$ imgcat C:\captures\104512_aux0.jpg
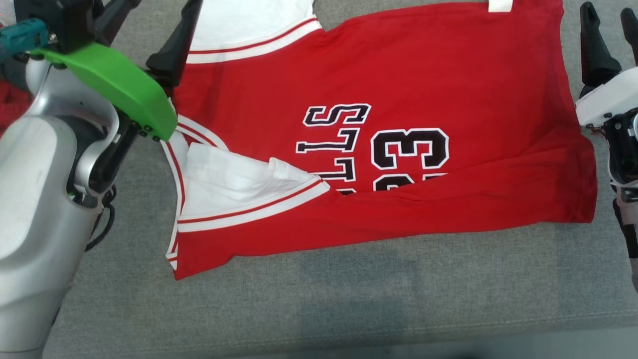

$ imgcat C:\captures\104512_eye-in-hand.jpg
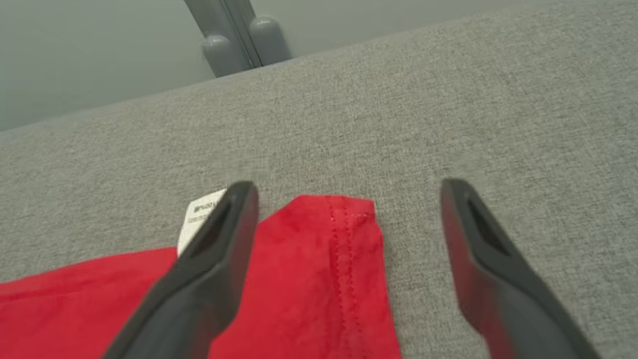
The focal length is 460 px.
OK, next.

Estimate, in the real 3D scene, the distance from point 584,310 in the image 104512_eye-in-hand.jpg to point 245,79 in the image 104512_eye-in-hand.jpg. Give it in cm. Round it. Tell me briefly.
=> Close to 21 cm.
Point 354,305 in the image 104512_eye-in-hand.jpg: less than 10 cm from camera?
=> no
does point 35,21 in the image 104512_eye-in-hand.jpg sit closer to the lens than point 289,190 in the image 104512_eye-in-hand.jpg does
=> no
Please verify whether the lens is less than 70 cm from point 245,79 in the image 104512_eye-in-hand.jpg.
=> yes
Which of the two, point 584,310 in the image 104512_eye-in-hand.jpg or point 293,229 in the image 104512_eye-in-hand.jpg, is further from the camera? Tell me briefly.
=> Point 293,229 in the image 104512_eye-in-hand.jpg, I'd say.
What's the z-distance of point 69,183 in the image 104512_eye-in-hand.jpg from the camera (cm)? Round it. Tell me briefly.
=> 25 cm from the camera.
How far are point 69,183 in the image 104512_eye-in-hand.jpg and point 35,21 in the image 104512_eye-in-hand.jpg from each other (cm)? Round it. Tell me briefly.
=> About 36 cm apart.
